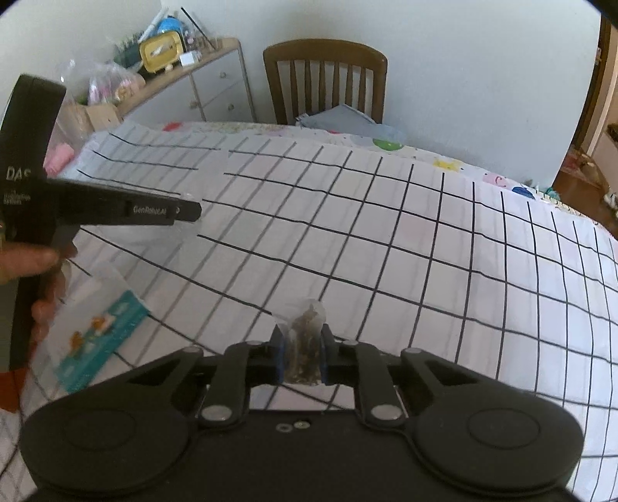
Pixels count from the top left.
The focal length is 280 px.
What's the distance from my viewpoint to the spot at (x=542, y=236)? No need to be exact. about 23 centimetres
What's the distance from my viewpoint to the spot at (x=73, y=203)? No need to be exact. about 11 centimetres
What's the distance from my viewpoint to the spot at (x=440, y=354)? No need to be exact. about 19 centimetres
